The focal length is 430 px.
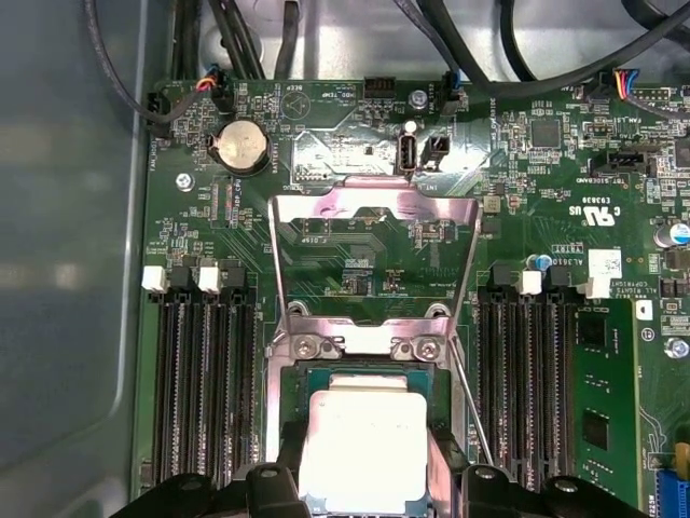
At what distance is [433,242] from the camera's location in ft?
0.56

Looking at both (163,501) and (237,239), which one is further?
(237,239)

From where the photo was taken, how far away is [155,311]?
0.17m

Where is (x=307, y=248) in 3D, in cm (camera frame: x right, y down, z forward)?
(-1.4, -0.6, 17.1)

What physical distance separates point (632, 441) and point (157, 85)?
216 millimetres

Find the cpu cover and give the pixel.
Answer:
(367, 196)

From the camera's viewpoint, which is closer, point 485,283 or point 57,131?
point 57,131

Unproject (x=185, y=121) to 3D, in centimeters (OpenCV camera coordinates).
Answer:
(-6.5, -5.9, 17.7)

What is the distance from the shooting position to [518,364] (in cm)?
16.2

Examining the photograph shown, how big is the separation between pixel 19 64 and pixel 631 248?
21.3cm

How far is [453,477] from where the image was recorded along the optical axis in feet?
0.38

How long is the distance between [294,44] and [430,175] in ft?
0.29

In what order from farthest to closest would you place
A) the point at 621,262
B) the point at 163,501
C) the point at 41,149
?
1. the point at 621,262
2. the point at 41,149
3. the point at 163,501

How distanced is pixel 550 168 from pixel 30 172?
0.588 feet

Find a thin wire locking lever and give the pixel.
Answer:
(469, 399)

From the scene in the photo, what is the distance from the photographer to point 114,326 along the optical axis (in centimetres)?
15.7

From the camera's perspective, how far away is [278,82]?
6.98 inches

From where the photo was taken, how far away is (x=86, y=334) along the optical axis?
14.1cm

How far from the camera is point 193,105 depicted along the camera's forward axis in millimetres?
177
